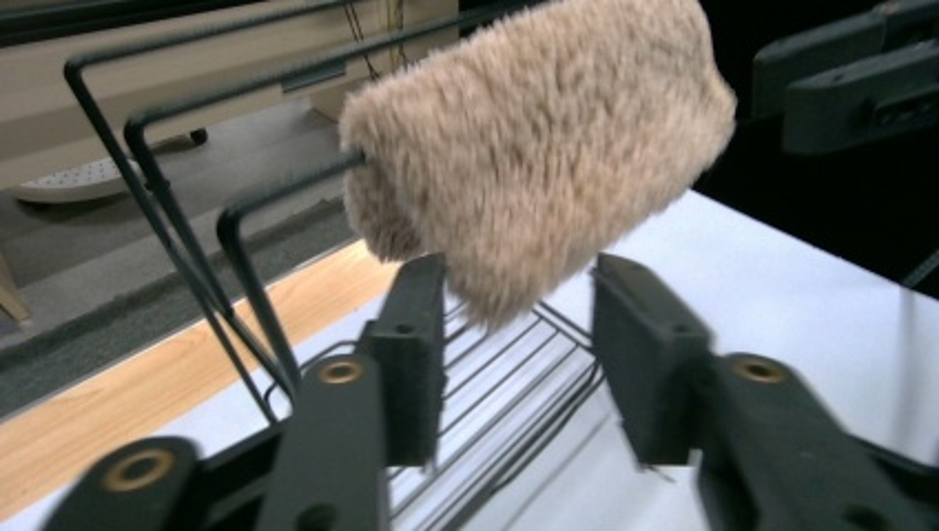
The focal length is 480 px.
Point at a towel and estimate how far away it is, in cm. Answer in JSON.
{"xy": [543, 144], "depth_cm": 12.8}
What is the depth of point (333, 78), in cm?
144.0
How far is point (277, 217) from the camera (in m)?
1.486
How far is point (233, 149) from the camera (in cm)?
177.1
